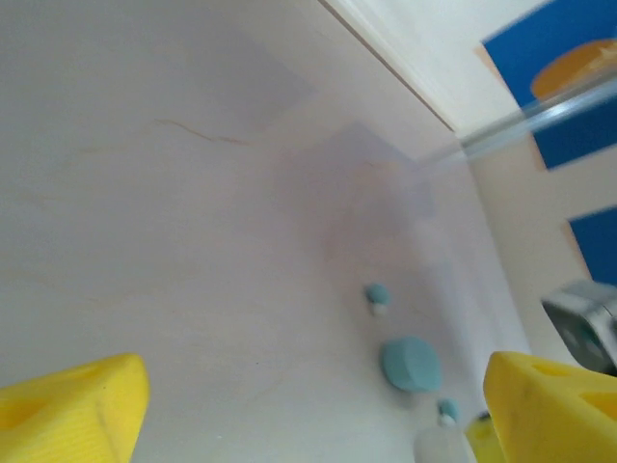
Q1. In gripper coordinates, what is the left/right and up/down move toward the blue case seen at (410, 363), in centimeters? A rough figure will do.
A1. Go 8 cm right and 15 cm down.

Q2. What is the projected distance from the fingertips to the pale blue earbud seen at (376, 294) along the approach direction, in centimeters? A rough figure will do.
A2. Around 20 cm forward.

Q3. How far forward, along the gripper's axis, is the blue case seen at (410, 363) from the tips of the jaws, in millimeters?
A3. Close to 153 mm.

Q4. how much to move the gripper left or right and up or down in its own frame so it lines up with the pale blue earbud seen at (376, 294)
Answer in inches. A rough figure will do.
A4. Shift 2 in right and 5 in down.

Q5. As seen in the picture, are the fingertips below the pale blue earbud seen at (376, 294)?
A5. Yes.

